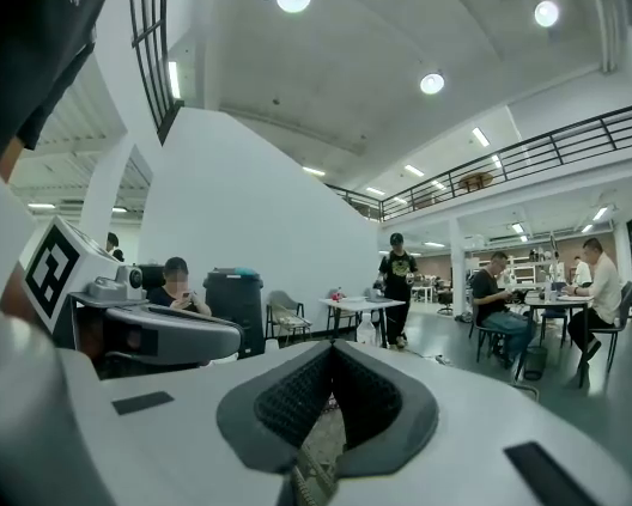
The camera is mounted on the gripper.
Question: How far would I have to move to get from the surface at 476,180 to the surface at 182,276 in a straight line?
Answer: 17.8 ft.

Question: Not the pixel distance, the real one: how far is the surface at 265,151 from the surface at 239,201?
Answer: 3.1 ft.

Question: Given the surface at 182,276 and the surface at 239,201, return the one closer to the camera.
Answer: The surface at 182,276.

